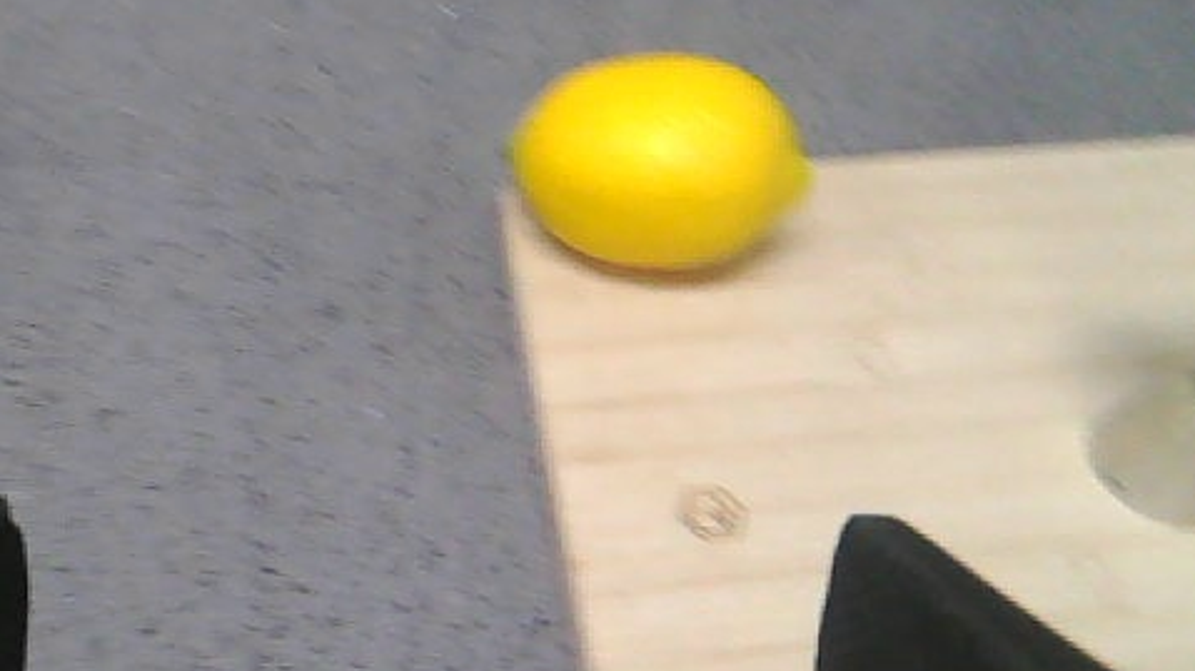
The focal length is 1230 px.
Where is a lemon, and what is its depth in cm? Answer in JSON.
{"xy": [659, 160], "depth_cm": 35.1}
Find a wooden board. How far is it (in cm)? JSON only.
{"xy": [934, 447], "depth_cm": 34.9}
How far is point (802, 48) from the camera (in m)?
0.508
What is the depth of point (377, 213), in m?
0.435
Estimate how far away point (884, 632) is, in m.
0.104
